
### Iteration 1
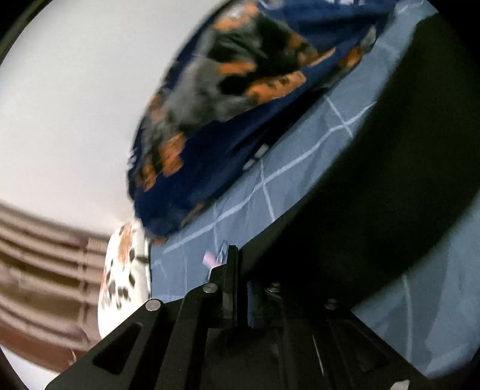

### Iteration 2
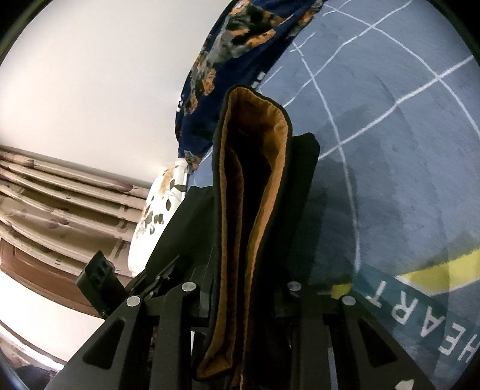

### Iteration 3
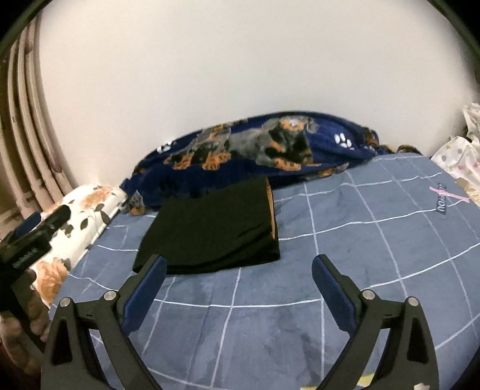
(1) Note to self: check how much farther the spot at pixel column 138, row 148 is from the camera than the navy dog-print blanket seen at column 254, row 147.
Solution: 0.206 m.
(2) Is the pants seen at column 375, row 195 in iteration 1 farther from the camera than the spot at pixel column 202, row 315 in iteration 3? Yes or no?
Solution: No.
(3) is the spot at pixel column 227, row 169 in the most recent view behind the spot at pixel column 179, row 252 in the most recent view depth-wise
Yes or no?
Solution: Yes.
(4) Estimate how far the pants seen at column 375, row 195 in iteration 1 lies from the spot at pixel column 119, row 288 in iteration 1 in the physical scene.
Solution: 0.821 m.
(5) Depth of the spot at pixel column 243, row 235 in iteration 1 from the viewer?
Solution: 0.243 m.
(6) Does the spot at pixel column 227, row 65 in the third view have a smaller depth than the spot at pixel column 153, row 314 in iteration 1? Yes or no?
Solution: No.
